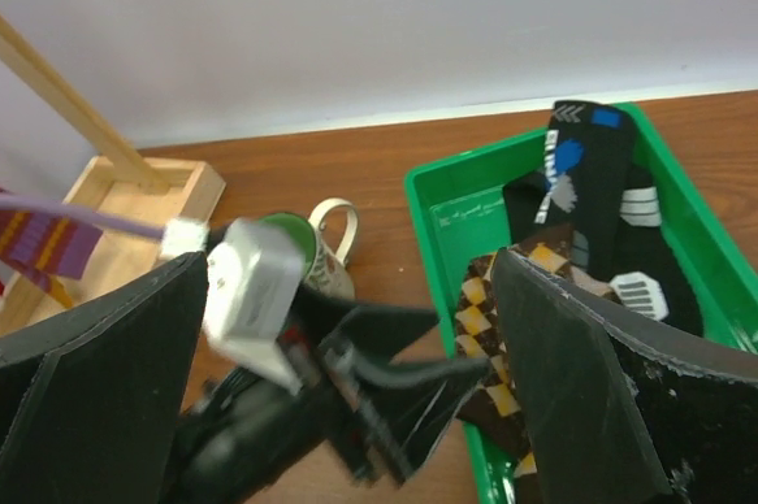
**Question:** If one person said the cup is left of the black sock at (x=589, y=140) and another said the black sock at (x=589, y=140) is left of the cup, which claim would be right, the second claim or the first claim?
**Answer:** the first claim

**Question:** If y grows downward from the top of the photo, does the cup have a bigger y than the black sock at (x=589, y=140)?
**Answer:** yes

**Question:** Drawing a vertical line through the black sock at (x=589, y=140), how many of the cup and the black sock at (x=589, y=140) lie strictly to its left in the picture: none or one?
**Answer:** one

